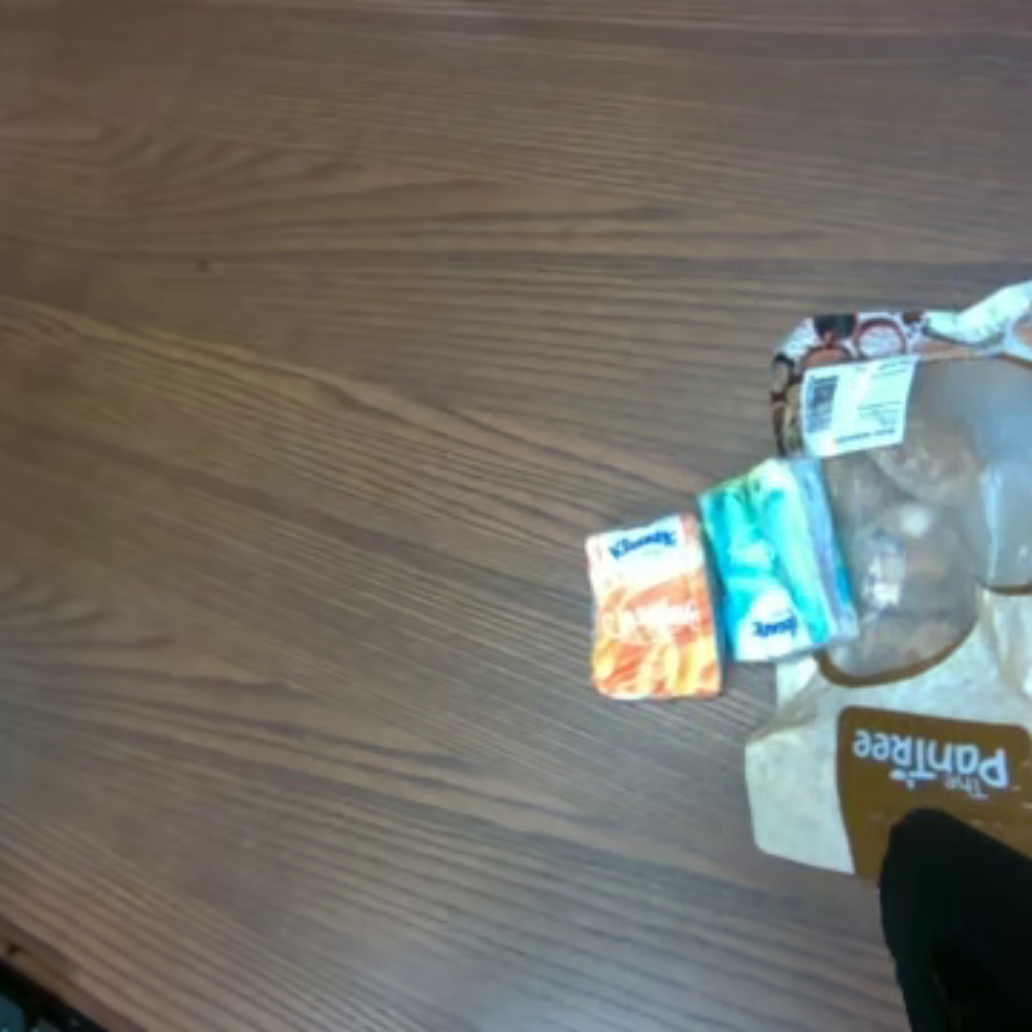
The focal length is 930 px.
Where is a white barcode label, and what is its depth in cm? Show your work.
Location: (858, 391)
Endpoints: (802, 414), (907, 400)
Apparent size = sqrt((907 - 802)^2 + (414 - 400)^2) = 106 px
Actual size: about 4.3 cm
Depth = focal length * actual size / apparent size = 930 * 4.3 / 106 = 37.7 cm
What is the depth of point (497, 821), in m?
0.43
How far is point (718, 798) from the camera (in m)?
0.40
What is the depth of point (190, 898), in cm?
47.7
